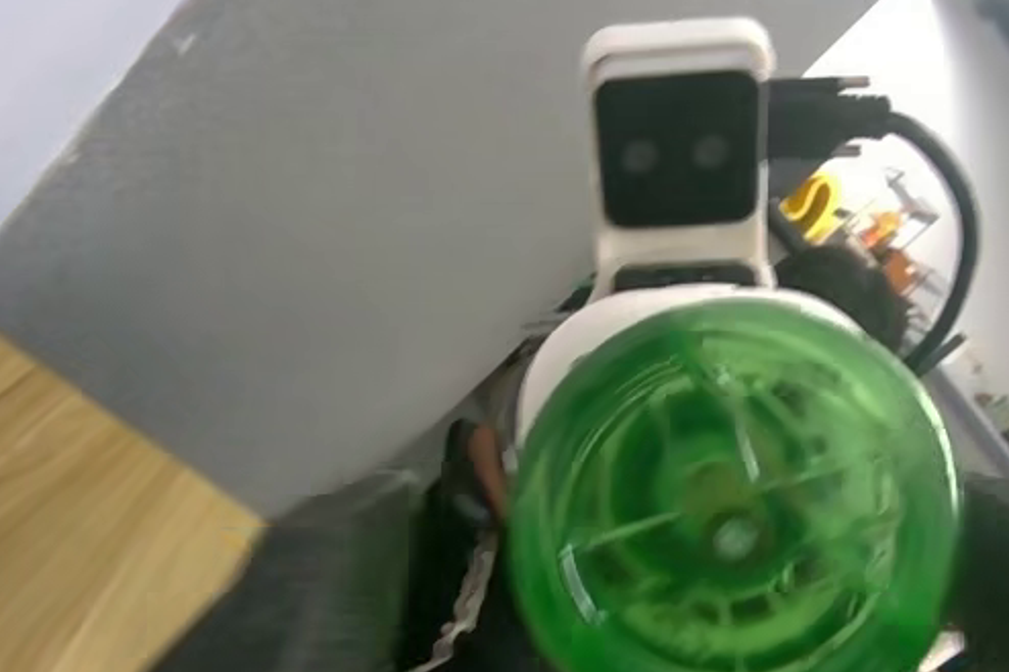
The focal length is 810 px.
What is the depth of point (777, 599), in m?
0.090
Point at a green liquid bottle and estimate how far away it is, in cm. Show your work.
Position in the image: (734, 519)
Edge pixels: (518, 480), (951, 566)
Size in the image = √((951 − 518)² + (566 − 480)²) = 441 px
Actual size ≈ 4.8 cm
Distance from the camera = focal length × actual size / size in the image = 810 × 4.8 / 441 = 8.8 cm
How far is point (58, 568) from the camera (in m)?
0.396
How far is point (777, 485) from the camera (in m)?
0.091
